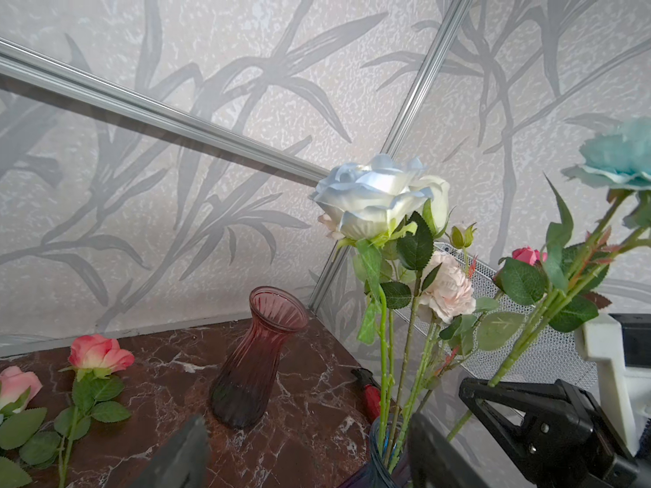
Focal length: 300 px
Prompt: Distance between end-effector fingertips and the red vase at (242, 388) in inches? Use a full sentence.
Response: Right now, the red vase at (242, 388) is 16.3 inches from the gripper tips.

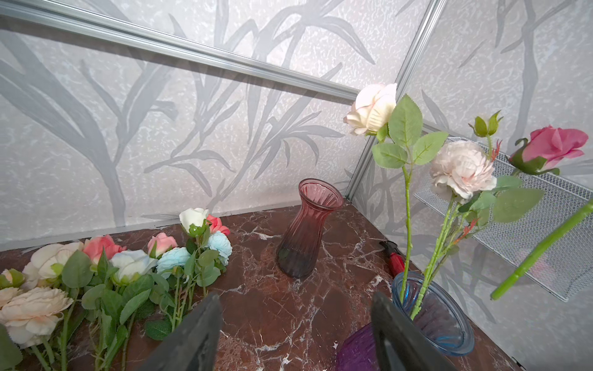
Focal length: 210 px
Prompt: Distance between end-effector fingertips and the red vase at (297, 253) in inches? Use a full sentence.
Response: Right now, the red vase at (297, 253) is 15.5 inches from the gripper tips.

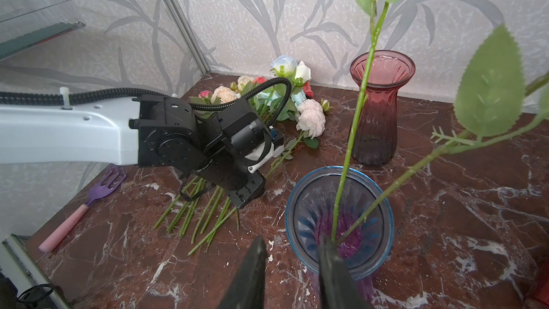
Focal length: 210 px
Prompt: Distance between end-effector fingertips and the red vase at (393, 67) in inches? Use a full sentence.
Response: Right now, the red vase at (393, 67) is 14.2 inches from the gripper tips.

